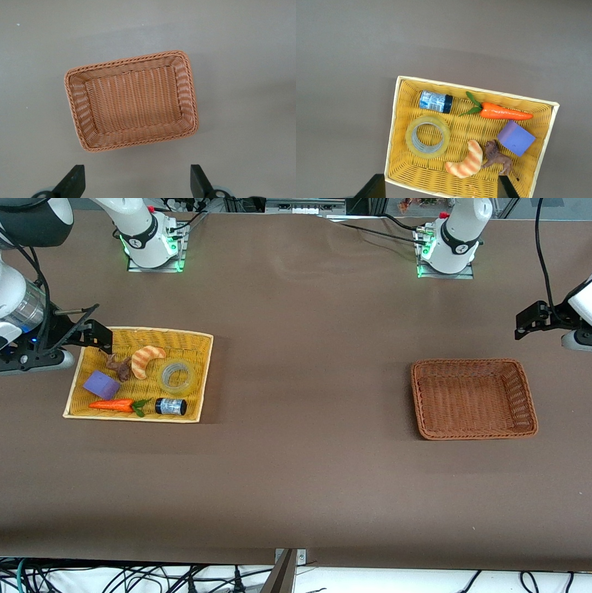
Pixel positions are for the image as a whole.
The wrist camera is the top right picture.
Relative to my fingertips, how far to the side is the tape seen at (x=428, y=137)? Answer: Left by 5.5 cm
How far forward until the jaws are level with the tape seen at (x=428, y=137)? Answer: 31.3 cm
